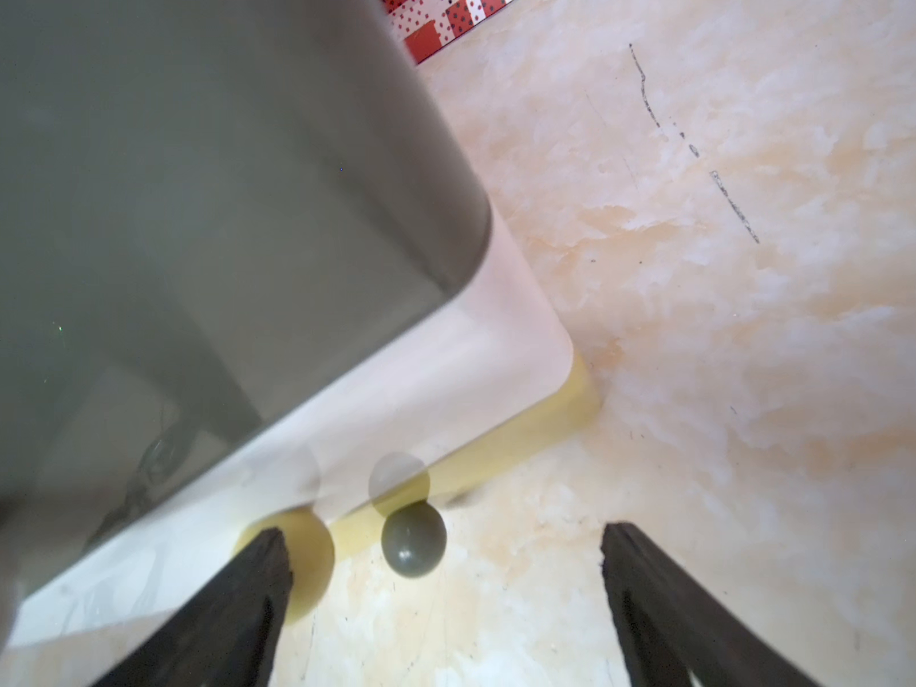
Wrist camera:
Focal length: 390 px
The approach depth from the fingertips to the yellow knob at [310, 557] is about seven millimetres.
Measured sideways from the fingers, the position of the grey knob at [413, 549] is thirteen millimetres left.
Taken left-right from the claw, the yellow knob at [310, 557] is located thirty-eight millimetres left.
In the wrist camera image, pointing straight at the yellow knob at [310, 557] requires the gripper to move down.
